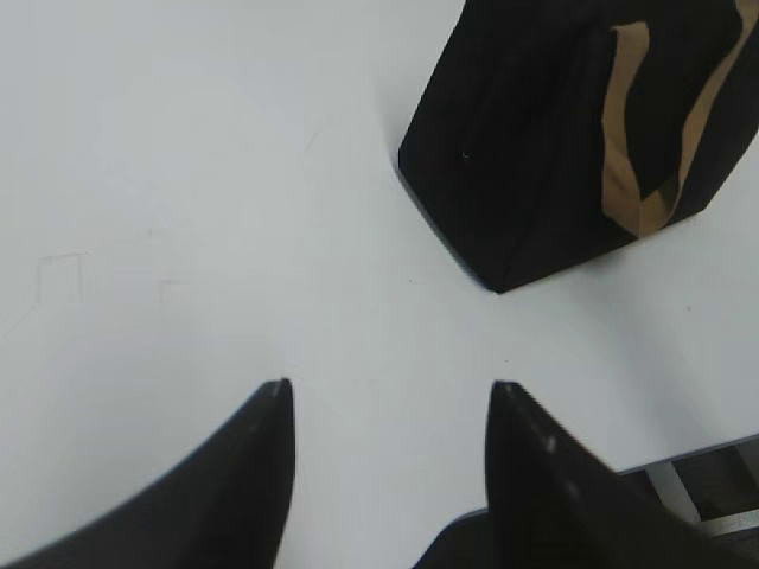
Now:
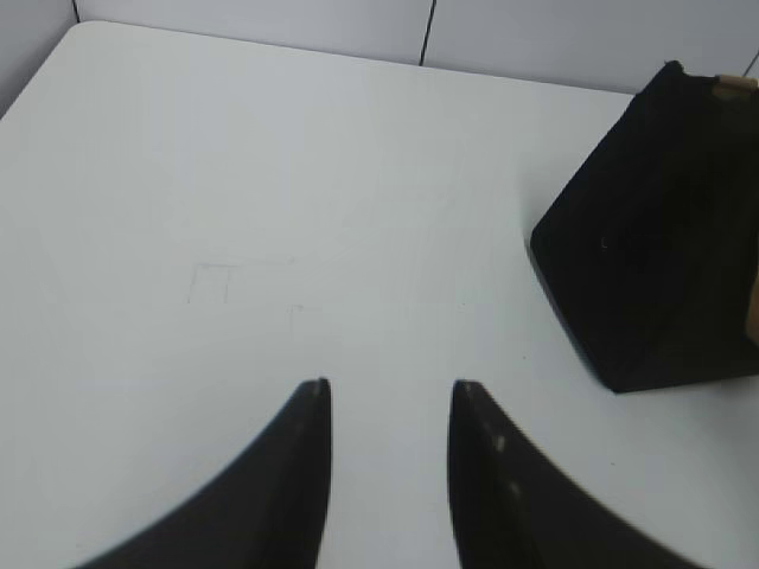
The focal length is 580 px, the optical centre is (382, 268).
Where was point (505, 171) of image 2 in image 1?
[360, 90]
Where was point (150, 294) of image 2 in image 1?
out of view
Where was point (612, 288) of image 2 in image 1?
[479, 195]
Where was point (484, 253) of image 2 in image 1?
[353, 181]
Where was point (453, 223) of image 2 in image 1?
[316, 156]
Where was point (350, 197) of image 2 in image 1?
[199, 148]
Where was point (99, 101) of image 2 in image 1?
out of view
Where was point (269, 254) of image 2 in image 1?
[121, 228]
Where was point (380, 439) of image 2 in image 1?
hidden
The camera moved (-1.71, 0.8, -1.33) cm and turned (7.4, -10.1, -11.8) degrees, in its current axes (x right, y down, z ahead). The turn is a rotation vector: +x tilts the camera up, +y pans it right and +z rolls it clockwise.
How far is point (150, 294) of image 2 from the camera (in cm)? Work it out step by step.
In image 1: out of view, so can't triangulate
Depth ≈ 40.6 cm
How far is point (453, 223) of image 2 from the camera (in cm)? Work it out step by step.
In image 1: (316, 156)
Lens distortion: small
With the camera's turn undone = (316, 156) rotated by (-7.4, 10.1, 11.8) degrees = (434, 232)
Shift in x = 434 - 453 = -19 px
Pixels from centre = 434 - 382 = 52 px
Depth = (focal length × move right - pixels from centre × move ahead) / shift = (580 × (-1.71) - 52 × (-1.33)) / (-19) = (-991.8 - (-69.16)) / (-19) = -922.64 / (-19) = 48.6 cm
